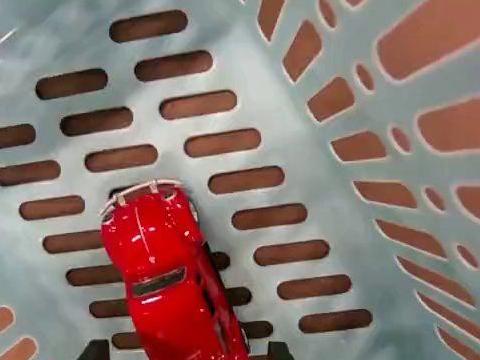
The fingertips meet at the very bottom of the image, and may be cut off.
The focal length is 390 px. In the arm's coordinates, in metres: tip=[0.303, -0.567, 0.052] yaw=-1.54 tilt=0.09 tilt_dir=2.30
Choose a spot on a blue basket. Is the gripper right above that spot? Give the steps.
Blue basket: pixel (359, 195)
Where the gripper would land: (190, 353)
Offset right in the picture ≈ 0.073 m
Offset up in the picture ≈ 0.062 m
Picture right, in the arm's axes = (cos(yaw), sin(yaw)) = (cos(-1.54), sin(-1.54)) = (0.031, -1.000)
Picture up, in the arm's axes = (-sin(yaw), cos(yaw)) = (1.000, 0.031)
Move = offset right · picture right + offset up · picture up = 0.073 · (0.031, -1.000) + 0.062 · (1.000, 0.031) = (0.064, -0.071) m
Target = tip + move = (0.303, -0.567) + (0.064, -0.071) = (0.367, -0.638) m
Length of the move = √(0.064² + (-0.071)²) = 0.096 m
Lined up (within 0.02 m)? 0.096 ≥ 0.02, so no
